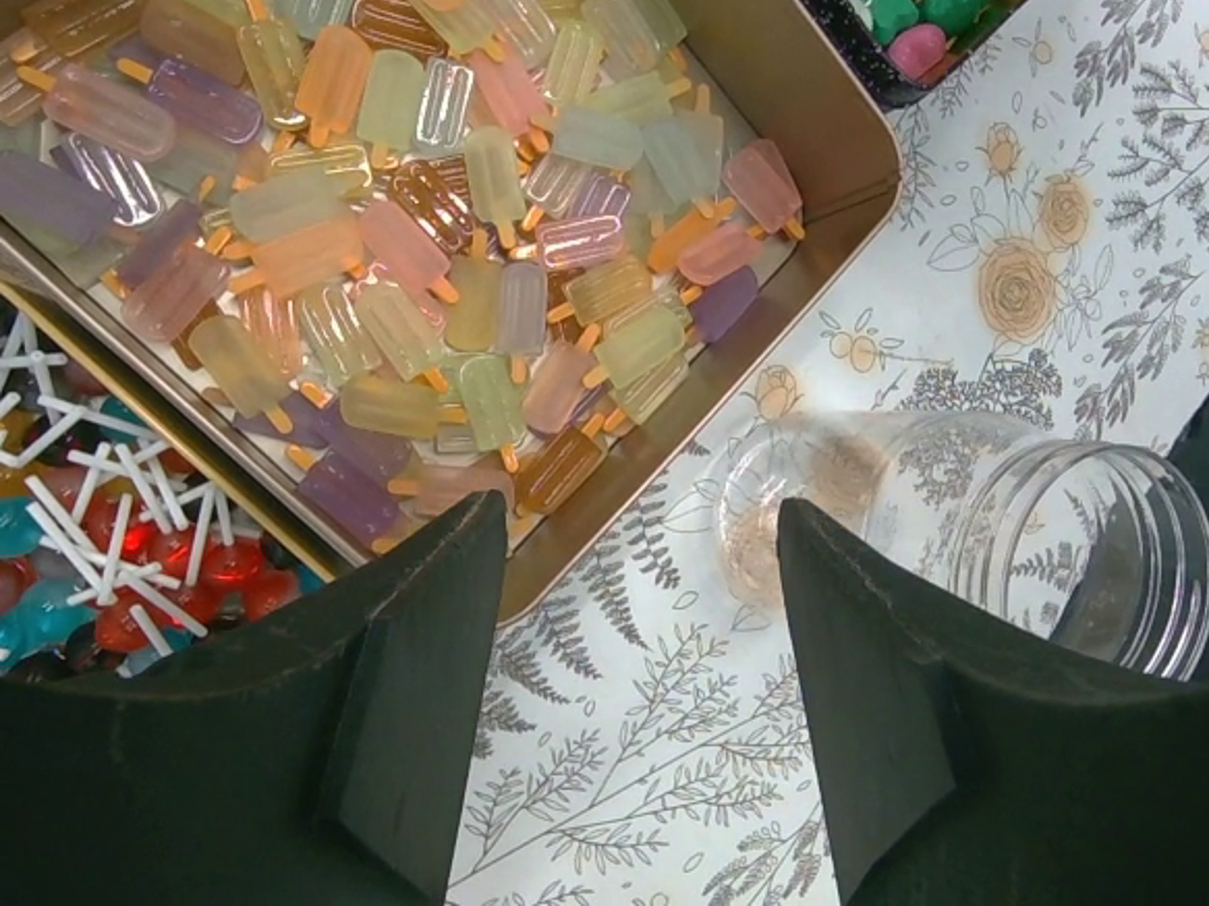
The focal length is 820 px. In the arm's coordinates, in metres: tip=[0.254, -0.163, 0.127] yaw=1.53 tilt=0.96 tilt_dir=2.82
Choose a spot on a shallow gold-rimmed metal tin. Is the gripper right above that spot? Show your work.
Shallow gold-rimmed metal tin: at (753, 36)
Spot straight below the gripper: (521, 485)
Error right in the image ≈ 0.062 m
Error up in the image ≈ 0.134 m
Image right, in the arm's axes = (cos(yaw), sin(yaw)) = (cos(1.53), sin(1.53)) = (0.041, 0.999)
Image up, in the arm's axes = (-sin(yaw), cos(yaw)) = (-0.999, 0.041)
Move = error right × image right + error up × image up = 0.062 × (0.041, 0.999) + 0.134 × (-0.999, 0.041) = (-0.131, 0.067) m
Goal = tip + move = (0.254, -0.163) + (-0.131, 0.067) = (0.123, -0.096) m
Distance to move = √((-0.131)² + 0.067²) = 0.147 m
Lined up (within 0.02 m)? 0.147 ≥ 0.02, so no
